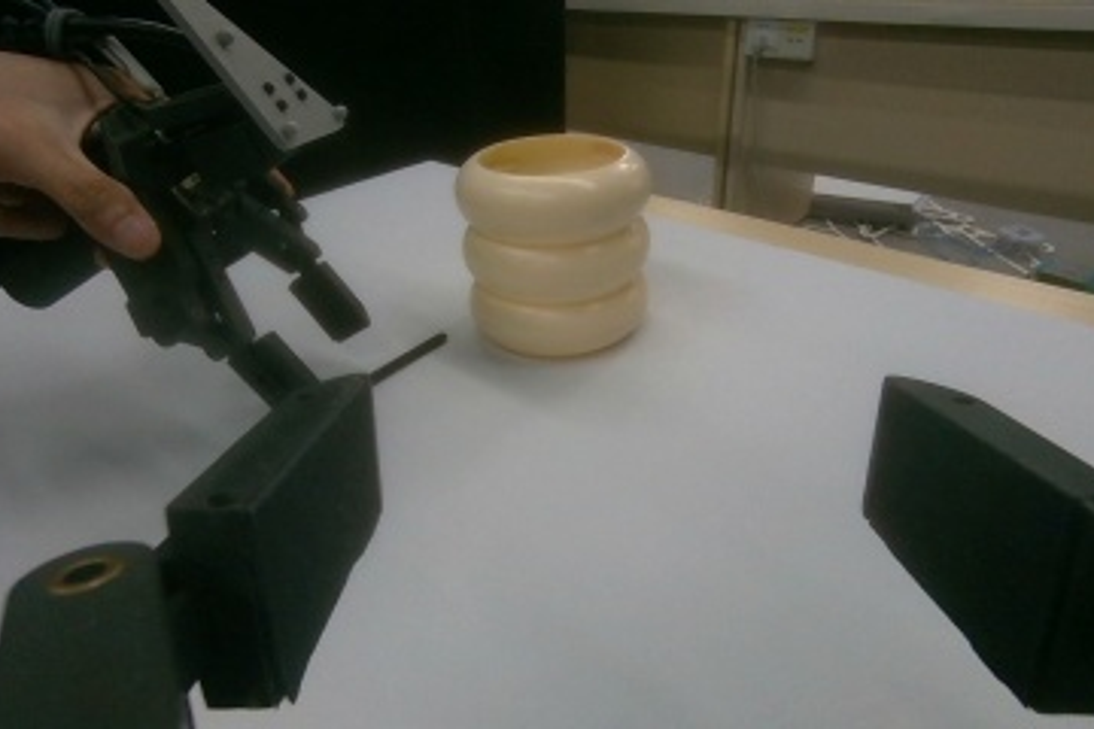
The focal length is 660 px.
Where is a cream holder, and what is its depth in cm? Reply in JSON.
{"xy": [551, 189], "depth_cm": 31.0}
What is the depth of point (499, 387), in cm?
34.1
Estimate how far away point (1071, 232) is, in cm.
200.2
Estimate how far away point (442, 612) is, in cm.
22.9
